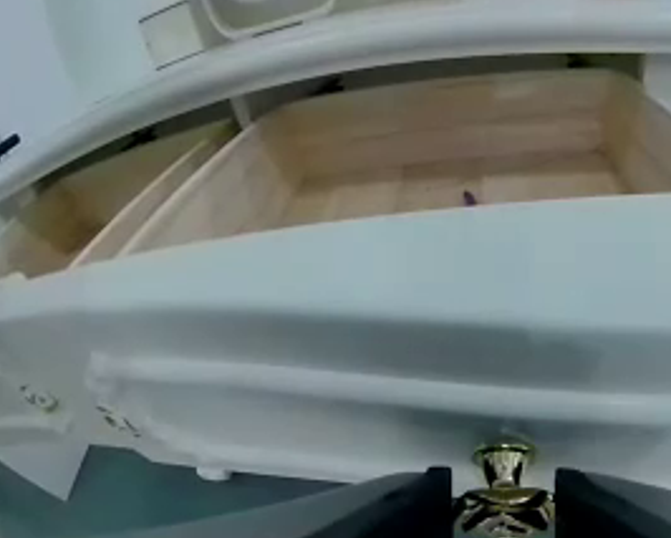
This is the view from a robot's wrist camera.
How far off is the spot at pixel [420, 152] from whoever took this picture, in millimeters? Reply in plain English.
In camera coordinates, the spot at pixel [420, 152] has a depth of 349 millimetres.
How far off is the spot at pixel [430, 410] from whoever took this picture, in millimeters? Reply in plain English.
In camera coordinates, the spot at pixel [430, 410] has a depth of 103 millimetres.
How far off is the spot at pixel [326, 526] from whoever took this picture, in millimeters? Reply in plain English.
In camera coordinates, the spot at pixel [326, 526] has a depth of 74 millimetres.
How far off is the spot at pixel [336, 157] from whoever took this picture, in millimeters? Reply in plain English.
In camera coordinates, the spot at pixel [336, 157] has a depth of 377 millimetres.
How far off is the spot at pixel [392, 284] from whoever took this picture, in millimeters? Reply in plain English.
In camera coordinates, the spot at pixel [392, 284] has a depth of 99 millimetres.
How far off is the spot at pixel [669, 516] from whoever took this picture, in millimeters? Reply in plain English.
In camera coordinates, the spot at pixel [669, 516] has a depth of 48 millimetres.
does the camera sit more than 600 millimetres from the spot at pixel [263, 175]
no
